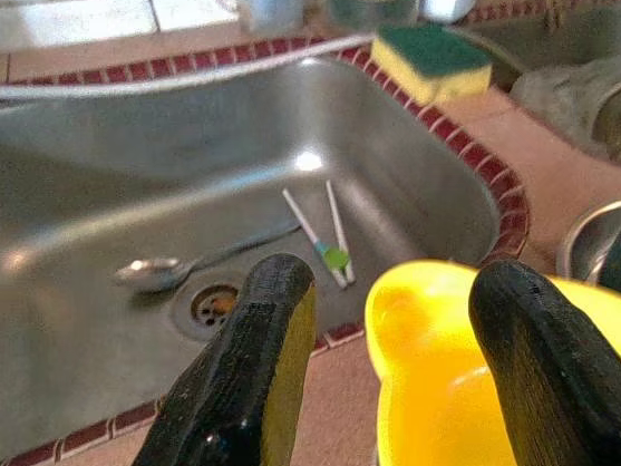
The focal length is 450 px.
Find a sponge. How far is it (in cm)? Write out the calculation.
Location: (435, 66)
Edges: (379, 65), (490, 62)
Size in pixels = sqrt((490 - 379)^2 + (65 - 62)^2) = 111 px
Actual size ≈ 9.7 cm
Distance from the camera = focal length * actual size / size in pixels = 450 * 9.7 / 111 = 39.3 cm
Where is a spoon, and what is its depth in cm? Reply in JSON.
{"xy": [147, 275], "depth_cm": 42.8}
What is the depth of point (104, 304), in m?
0.42
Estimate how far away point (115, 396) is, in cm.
35.9
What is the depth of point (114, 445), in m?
0.18
